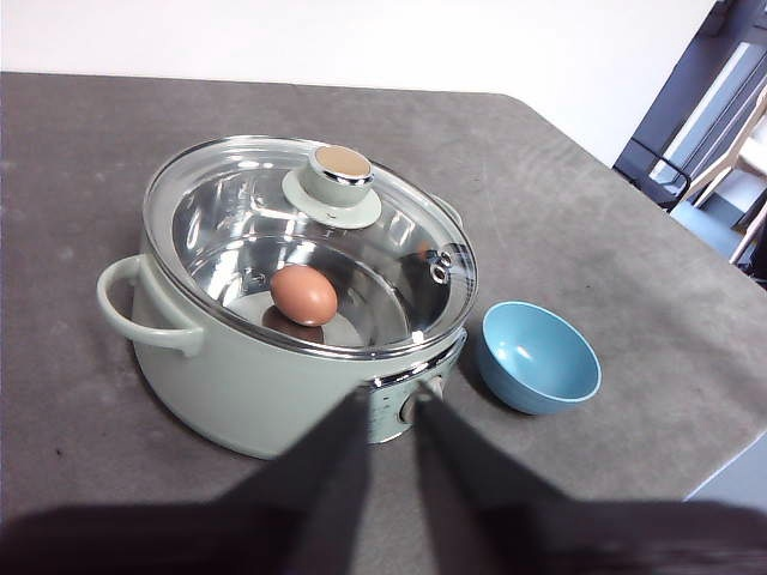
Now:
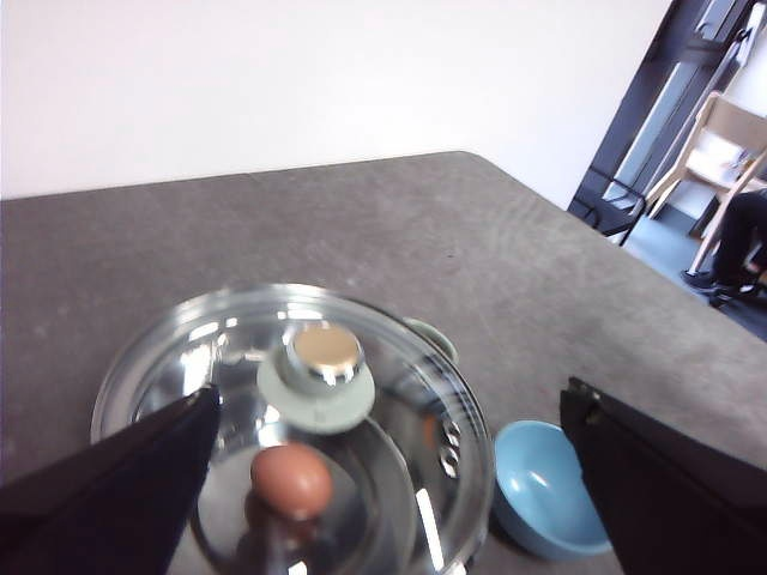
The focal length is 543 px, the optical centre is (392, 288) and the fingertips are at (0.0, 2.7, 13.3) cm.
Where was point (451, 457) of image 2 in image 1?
[439, 270]
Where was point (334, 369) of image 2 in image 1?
[348, 176]
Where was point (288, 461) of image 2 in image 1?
[303, 276]
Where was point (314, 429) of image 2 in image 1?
[326, 223]
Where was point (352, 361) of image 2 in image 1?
[364, 176]
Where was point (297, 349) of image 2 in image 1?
[318, 157]
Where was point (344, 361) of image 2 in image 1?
[357, 175]
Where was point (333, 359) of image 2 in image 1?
[348, 172]
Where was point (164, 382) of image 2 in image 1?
[206, 204]
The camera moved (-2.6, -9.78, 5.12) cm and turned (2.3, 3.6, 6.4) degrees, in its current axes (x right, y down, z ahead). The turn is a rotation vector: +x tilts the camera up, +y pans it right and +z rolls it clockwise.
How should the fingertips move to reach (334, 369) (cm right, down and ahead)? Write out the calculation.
Match in image 1: (348, 176)
Lens distortion: small
Corrected for the turn = (348, 176) rotated by (-2.3, -3.6, -6.4) degrees = (303, 205)
Shift in y = 205 − 369 = -164 px
Pixels from centre = 205 − 288 = -83 px
Depth = (focal length × move down − pixels from centre × move ahead) ÷ shift = (543 × (-9.78) − (-83) × 5.12) ÷ (-164) = (-5310.54 − (-424.96)) ÷ (-164) = -4885.58 ÷ (-164) = 29.8 cm
Right of the camera = (x − centre x) × depth ÷ focal length = (334 − 392) × 29.8 ÷ 543 = -3.2 cm
Down from the camera = (y − centre y) × depth ÷ focal length = (369 − 288) × 29.8 ÷ 543 = 4.4 cm
From the fingertips = (right, down, depth) − fingertips = (-3.2, 4.4, 29.8) − (0.0, 2.7, 13.3) = (-3.2, 1.7, 16.5) cm
Is that point where the fingertips would close? no
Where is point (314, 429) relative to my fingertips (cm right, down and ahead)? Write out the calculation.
Match in image 1: (326, 223)
Lens distortion: small
Corrected for the turn = (326, 223) rotated by (-2.3, -3.6, -6.4) degrees = (286, 254)
Shift in y = 254 − 429 = -175 px
Pixels from centre = 254 − 288 = -34 px
Depth = (focal length × move down − pixels from centre × move ahead) ÷ shift = (543 × (-9.78) − (-34) × 5.12) ÷ (-175) = (-5310.54 − (-174.08)) ÷ (-175) = -5136.46 ÷ (-175) = 29.4 cm
Right of the camera = (x − centre x) × depth ÷ focal length = (314 − 392) × 29.4 ÷ 543 = -4.2 cm
Down from the camera = (y − centre y) × depth ÷ focal length = (429 − 288) × 29.4 ÷ 543 = 7.6 cm
From the fingertips = (right, down, depth) − fingertips = (-4.2, 7.6, 29.4) − (0.0, 2.7, 13.3) = (-4.2, 4.9, 16.1) cm
Is that point where the fingertips would close? no
